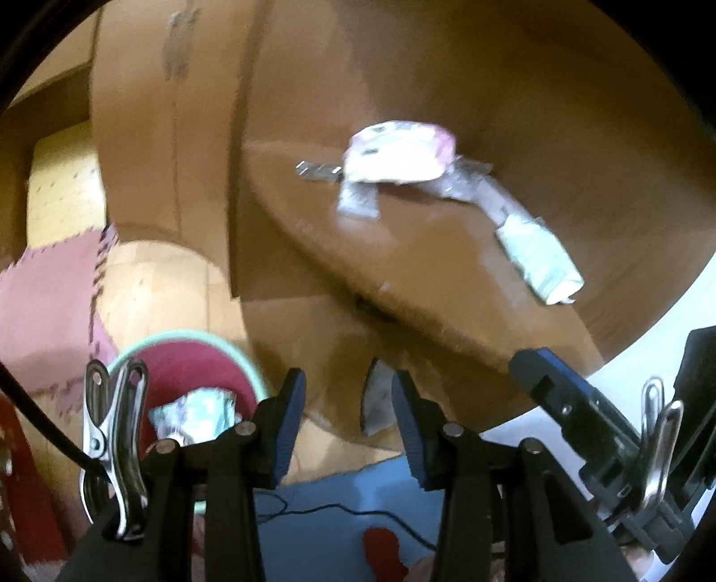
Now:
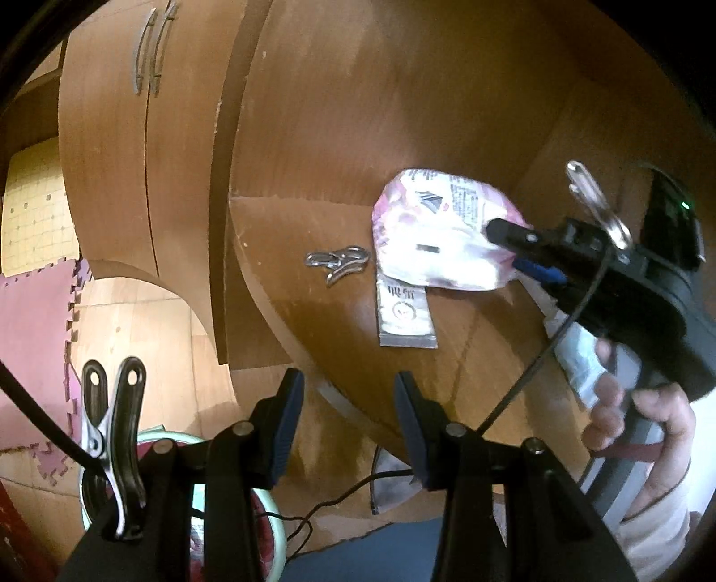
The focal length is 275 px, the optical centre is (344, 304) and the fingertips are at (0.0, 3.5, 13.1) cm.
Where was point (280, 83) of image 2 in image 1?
[278, 67]
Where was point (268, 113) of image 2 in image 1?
[270, 88]
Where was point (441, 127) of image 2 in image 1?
[399, 91]
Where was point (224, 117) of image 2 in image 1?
[240, 91]
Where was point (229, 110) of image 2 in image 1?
[244, 86]
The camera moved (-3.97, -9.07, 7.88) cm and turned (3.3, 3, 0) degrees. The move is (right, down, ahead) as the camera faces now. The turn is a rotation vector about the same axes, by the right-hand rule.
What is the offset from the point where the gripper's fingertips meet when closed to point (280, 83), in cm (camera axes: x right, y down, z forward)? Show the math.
In image 1: (278, 67)
Lens distortion: too large to triangulate
Estimated depth ≈ 15.0 cm
Right of the camera ≈ -4.8 cm
Down from the camera ≈ -16.5 cm
Offset = (right, down, depth) − fingertips = (-4.8, -16.5, 15.0) − (0.0, 3.5, 13.1) = (-4.8, -20.0, 1.9) cm
Is that point where the fingertips would close? no
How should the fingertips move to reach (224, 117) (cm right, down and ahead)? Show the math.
In image 1: (240, 91)
Lens distortion: too large to triangulate
Estimated depth ≈ 16.2 cm
Right of the camera ≈ -9.4 cm
Down from the camera ≈ -14.7 cm
Offset = (right, down, depth) − fingertips = (-9.4, -14.7, 16.2) − (0.0, 3.5, 13.1) = (-9.4, -18.2, 3.1) cm
Is that point where the fingertips would close? no
